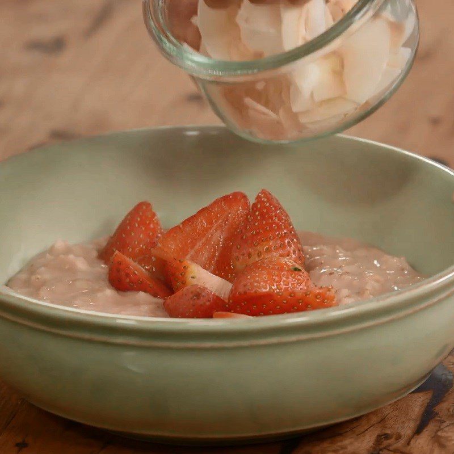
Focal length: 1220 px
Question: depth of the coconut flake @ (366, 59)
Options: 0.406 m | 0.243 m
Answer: 0.406 m

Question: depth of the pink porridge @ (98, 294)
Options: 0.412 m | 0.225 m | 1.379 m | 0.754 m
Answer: 0.412 m

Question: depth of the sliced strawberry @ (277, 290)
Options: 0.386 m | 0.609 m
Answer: 0.386 m

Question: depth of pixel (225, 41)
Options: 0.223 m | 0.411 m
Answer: 0.411 m

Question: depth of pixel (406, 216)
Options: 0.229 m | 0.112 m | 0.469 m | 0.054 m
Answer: 0.469 m

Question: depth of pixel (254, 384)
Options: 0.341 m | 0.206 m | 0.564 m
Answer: 0.341 m

